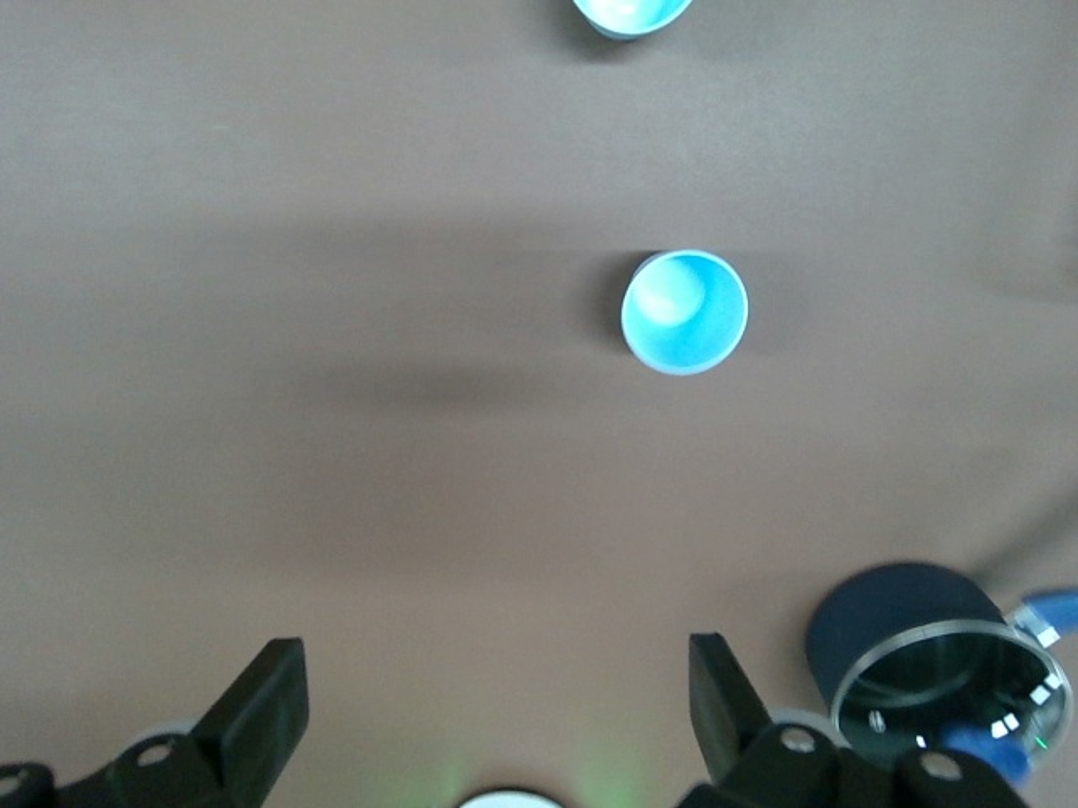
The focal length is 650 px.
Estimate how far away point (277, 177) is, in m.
0.46
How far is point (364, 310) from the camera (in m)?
0.49
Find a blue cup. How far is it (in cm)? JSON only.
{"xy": [686, 302], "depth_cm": 47.1}
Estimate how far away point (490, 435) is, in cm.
52.3
